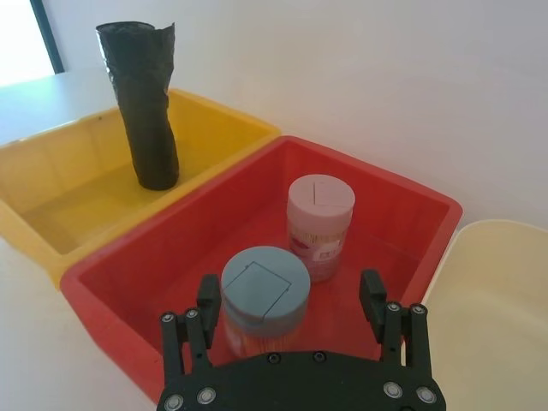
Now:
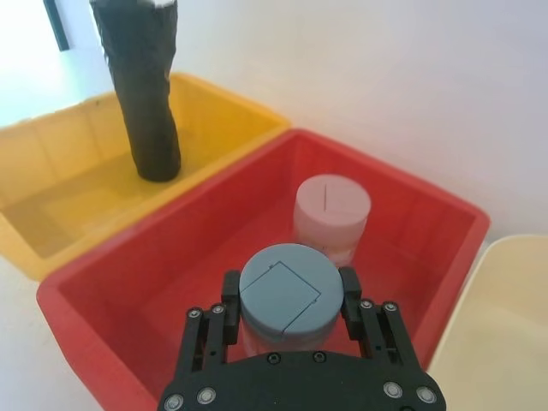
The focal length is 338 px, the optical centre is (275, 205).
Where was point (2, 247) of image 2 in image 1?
[23, 247]
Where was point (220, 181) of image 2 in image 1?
[218, 184]
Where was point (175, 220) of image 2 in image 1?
[178, 220]
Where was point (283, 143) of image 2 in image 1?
[274, 149]
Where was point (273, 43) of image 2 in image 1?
[260, 59]
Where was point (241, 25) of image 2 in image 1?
[230, 43]
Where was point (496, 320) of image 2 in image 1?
[473, 299]
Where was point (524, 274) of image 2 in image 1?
[494, 255]
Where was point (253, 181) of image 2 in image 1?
[247, 184]
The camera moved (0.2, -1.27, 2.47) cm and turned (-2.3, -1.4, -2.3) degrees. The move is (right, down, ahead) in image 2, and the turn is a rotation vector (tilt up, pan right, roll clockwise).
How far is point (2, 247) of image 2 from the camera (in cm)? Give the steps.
Same point in image 1: (23, 247)
Lens distortion: small
Corrected for the turn = (23, 247) rotated by (2.3, 1.4, 2.3) degrees = (35, 223)
Shift in x = 35 - 2 = 33 px
Pixels from centre = 35 - 275 = -240 px
Depth = (focal length * move right - pixels from centre * move ahead) / shift = (338 * 0.2 - (-240) * 2.47) / 33 = (67.6 - (-592.8)) / 33 = 660.4 / 33 = 20.0 cm
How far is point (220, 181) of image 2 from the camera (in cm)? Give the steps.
Same point in image 1: (218, 184)
Lens distortion: small
Corrected for the turn = (218, 184) rotated by (2.3, 1.4, 2.3) degrees = (227, 168)
Shift in y = 168 - 181 = -13 px
Pixels from centre = 168 - 205 = -37 px
Depth = (focal length * move down - pixels from centre * move ahead) / shift = (338 * (-1.27) - (-37) * 2.47) / (-13) = (-429.26 - (-91.39)) / (-13) = -337.87 / (-13) = 26.0 cm
